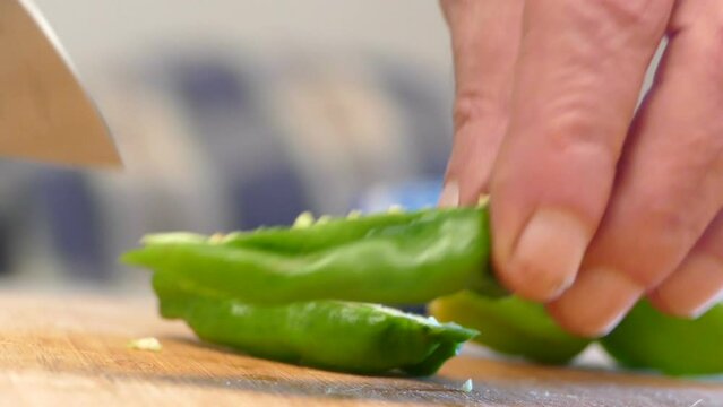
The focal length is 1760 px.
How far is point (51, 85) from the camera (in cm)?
34.0
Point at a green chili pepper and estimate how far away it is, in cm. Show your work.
Position in the image: (337, 258)
Edges: (127, 261), (487, 254)
Span in pixels = sqrt((487 - 127)^2 + (261 - 254)^2) = 360 px
True span ≈ 6.2 cm
Distance from the camera = focal length * true span / span in pixels = 1760 * 6.2 / 360 = 30.3 cm
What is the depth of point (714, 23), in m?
0.314
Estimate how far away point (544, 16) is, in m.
0.308
